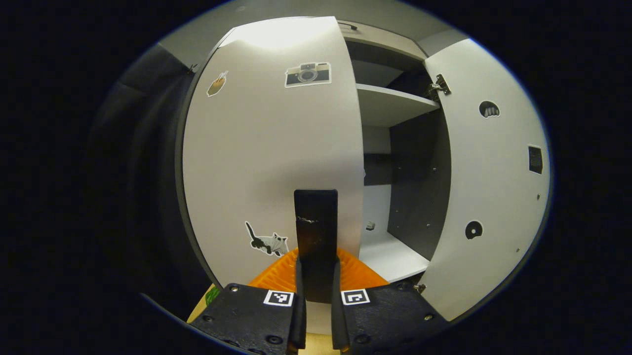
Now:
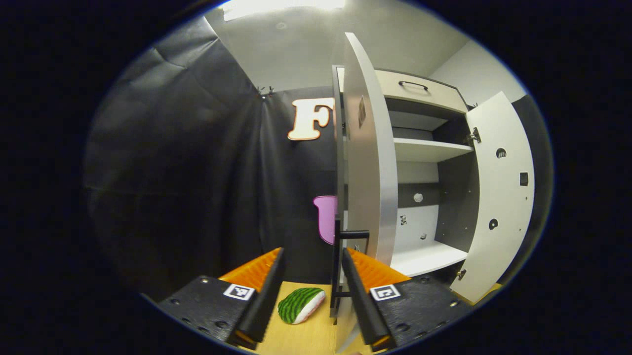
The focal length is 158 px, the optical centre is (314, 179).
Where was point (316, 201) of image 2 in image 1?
hidden
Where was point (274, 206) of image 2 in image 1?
hidden
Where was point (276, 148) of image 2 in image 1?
hidden
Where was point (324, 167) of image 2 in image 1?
hidden
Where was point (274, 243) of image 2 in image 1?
hidden
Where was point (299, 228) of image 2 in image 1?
hidden
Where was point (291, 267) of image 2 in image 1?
hidden
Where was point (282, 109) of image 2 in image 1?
hidden
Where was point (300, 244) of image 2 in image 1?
hidden
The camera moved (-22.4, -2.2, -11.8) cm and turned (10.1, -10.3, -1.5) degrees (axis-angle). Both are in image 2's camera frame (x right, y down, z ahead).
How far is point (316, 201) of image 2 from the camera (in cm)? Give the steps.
In image 1: hidden, so can't triangulate
Estimated depth ~ 73.7 cm
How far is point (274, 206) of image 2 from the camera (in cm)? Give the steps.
In image 1: hidden, so can't triangulate
Estimated depth ~ 76.9 cm
